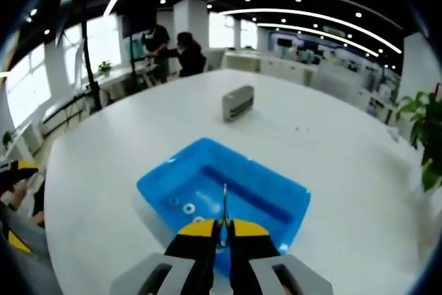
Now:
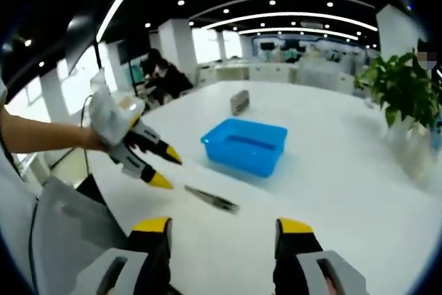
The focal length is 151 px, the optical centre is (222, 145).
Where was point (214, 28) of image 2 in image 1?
[232, 15]
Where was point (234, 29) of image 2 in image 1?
[253, 20]
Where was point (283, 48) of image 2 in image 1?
[300, 48]
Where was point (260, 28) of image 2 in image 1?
[280, 24]
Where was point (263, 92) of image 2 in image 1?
[273, 92]
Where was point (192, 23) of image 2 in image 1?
[210, 6]
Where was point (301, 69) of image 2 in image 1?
[318, 73]
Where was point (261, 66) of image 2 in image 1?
[274, 61]
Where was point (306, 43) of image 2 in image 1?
[325, 48]
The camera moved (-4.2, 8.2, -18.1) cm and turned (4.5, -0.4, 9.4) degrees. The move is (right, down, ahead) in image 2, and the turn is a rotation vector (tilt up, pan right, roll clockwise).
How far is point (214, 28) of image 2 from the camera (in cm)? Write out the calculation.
Same point in image 1: (232, 15)
Lens distortion: too large to triangulate
Depth ≈ 449.7 cm
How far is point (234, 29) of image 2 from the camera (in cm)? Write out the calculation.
Same point in image 1: (253, 20)
Lens distortion: too large to triangulate
Depth ≈ 464.8 cm
